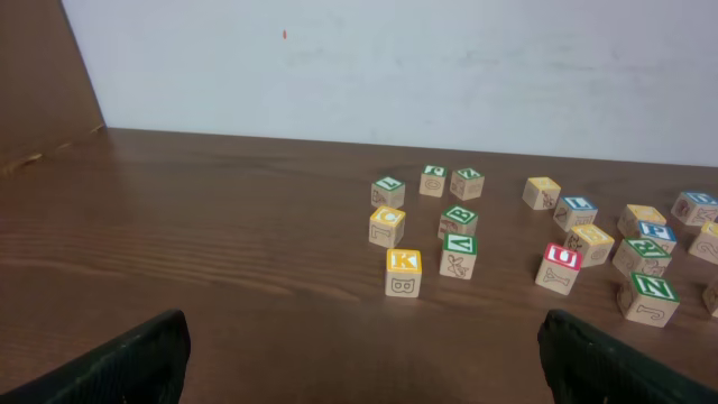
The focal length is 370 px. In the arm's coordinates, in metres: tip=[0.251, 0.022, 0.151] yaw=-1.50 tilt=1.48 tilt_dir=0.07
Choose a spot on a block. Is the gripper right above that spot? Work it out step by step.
Block: pixel (646, 297)
Where the gripper would land: below the image
Offset right in the image: about 0.237 m
Offset up in the image: about 0.147 m
Image right, in the arm's axes = (cos(yaw), sin(yaw)) = (cos(-1.50), sin(-1.50)) = (0.071, -0.997)
Image up, in the arm's axes = (-sin(yaw), cos(yaw)) = (0.997, 0.071)
Move = offset right * image right + offset up * image up = 0.237 * (0.071, -0.997) + 0.147 * (0.997, 0.071) = (0.163, -0.226) m
Target = tip + move = (0.251, 0.022) + (0.163, -0.226) = (0.414, -0.204) m
Length of the move = sqrt(0.163^2 + (-0.226)^2) = 0.279 m
Lined up (within 0.02 m)? 0.279 >= 0.02, so no
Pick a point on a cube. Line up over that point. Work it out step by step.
Cube: pixel (589, 240)
Where the gripper would land: below the image
Offset right in the image: about 0.227 m
Offset up in the image: about 0.220 m
Image right, in the arm's axes = (cos(yaw), sin(yaw)) = (cos(-1.50), sin(-1.50)) = (0.071, -0.997)
Image up, in the arm's axes = (-sin(yaw), cos(yaw)) = (0.997, 0.071)
Move = offset right * image right + offset up * image up = 0.227 * (0.071, -0.997) + 0.220 * (0.997, 0.071) = (0.235, -0.211) m
Target = tip + move = (0.251, 0.022) + (0.235, -0.211) = (0.486, -0.189) m
Length of the move = sqrt(0.235^2 + (-0.211)^2) = 0.316 m
Lined up already (within 0.02 m)? 0.316 >= 0.02, so no
